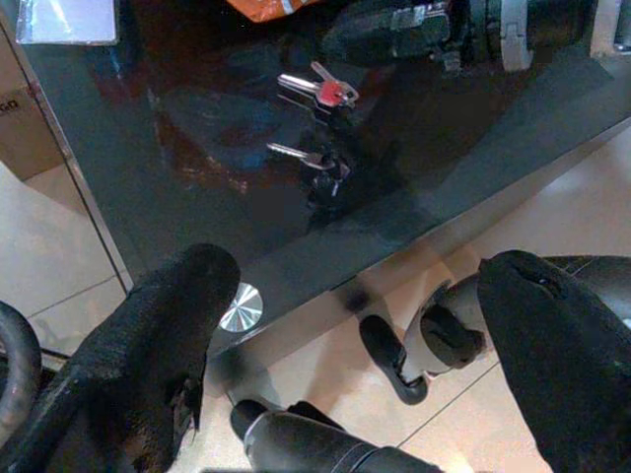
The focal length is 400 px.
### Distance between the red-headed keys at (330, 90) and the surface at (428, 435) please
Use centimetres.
Somewhere around 67.5cm.

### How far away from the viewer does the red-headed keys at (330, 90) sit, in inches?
11.1in or so.

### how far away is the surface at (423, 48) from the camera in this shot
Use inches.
About 7.9in from the camera.

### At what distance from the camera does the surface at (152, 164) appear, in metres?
It's 0.246m away.

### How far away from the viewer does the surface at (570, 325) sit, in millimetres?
It's about 70mm away.

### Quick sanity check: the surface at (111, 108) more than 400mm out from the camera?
no

